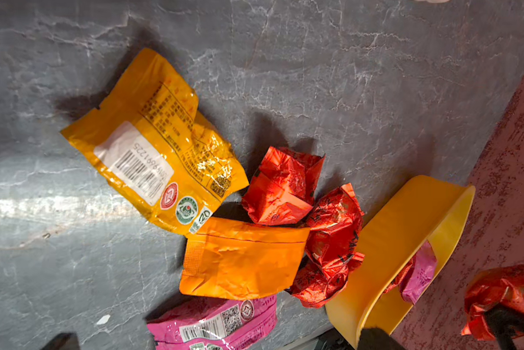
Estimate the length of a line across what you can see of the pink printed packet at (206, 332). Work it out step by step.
True size ≈ 10.2 cm
Edges: (156, 347), (275, 313)
Apparent size = √((275 - 156)² + (347 - 313)²) = 124 px
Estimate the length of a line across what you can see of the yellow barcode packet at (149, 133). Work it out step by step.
True size ≈ 8.6 cm
Edges: (110, 93), (219, 205)
Apparent size = √((219 - 110)² + (205 - 93)²) = 156 px
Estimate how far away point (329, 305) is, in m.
0.36
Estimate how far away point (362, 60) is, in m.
0.25
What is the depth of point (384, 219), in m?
0.36
